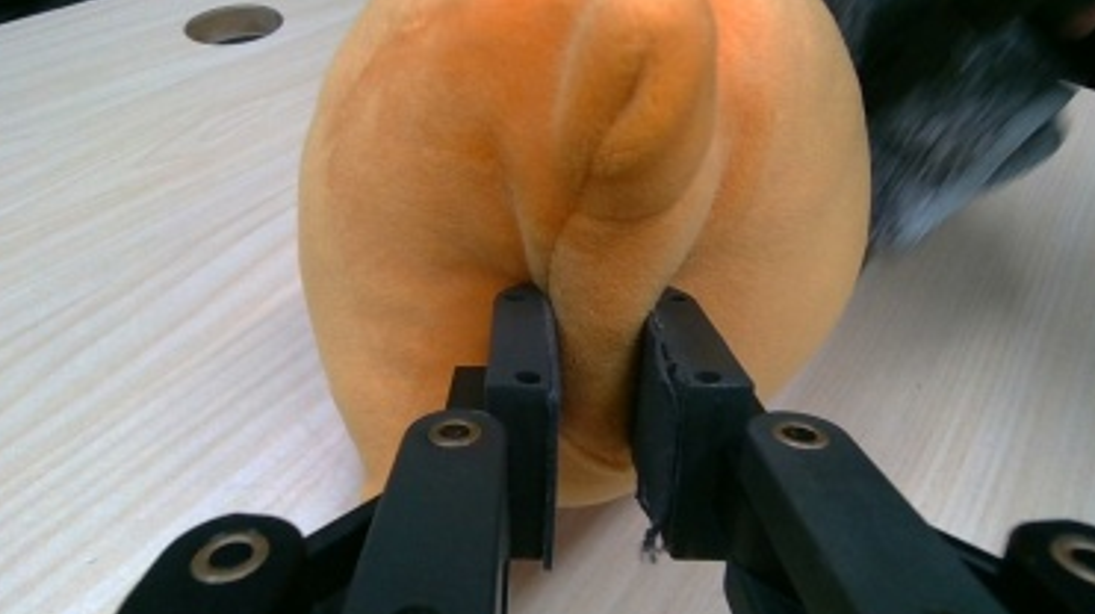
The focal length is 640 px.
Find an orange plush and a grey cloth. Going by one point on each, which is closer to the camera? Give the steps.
Orange plush: pixel (588, 134), depth: about 9.4 cm
Grey cloth: pixel (966, 131), depth: about 16.2 cm
Compare the depths: 9.4 < 16.2
Answer: orange plush
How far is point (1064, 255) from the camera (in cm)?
23.3
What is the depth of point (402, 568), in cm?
5.3
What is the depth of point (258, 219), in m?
0.228
